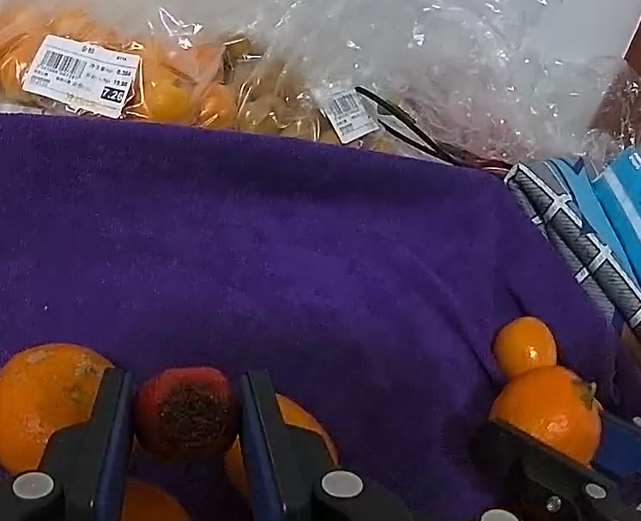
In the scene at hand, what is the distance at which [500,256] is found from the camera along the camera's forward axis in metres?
0.297

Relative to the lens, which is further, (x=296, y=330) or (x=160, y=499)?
(x=296, y=330)

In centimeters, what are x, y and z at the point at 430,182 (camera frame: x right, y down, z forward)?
(6.5, -4.4, 30.1)

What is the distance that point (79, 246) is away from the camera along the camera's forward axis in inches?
7.39

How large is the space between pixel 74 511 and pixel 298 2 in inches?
13.27

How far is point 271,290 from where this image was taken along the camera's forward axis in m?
0.220

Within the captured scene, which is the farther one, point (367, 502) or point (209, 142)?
point (209, 142)

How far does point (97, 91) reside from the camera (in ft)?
0.808

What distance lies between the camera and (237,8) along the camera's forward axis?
31.2 cm

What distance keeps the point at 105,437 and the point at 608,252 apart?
30.7 centimetres

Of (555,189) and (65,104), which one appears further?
(555,189)

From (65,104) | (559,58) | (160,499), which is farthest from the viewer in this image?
(559,58)

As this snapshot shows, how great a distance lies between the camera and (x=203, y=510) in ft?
0.458

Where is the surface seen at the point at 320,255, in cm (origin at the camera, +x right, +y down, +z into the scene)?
(0.0, -0.2, 25.1)

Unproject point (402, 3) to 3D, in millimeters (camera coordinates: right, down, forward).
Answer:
(73, -197, 376)

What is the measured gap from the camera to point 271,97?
0.988 feet

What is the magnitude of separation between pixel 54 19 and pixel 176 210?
0.474 feet

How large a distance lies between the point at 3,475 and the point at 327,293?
153 millimetres

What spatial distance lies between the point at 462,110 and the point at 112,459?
0.391 m

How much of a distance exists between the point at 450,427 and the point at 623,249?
0.278 meters

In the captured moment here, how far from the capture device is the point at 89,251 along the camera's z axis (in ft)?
0.622

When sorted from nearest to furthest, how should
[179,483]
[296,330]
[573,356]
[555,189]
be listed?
[179,483]
[296,330]
[573,356]
[555,189]

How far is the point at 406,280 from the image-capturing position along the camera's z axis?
0.264 meters
